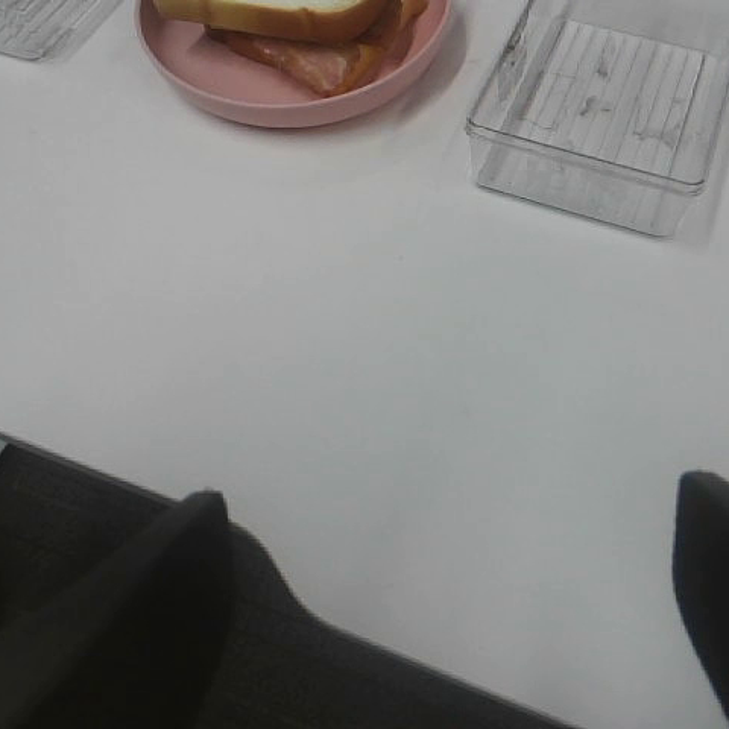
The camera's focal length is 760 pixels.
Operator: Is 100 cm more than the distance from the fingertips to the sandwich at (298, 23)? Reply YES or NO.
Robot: YES
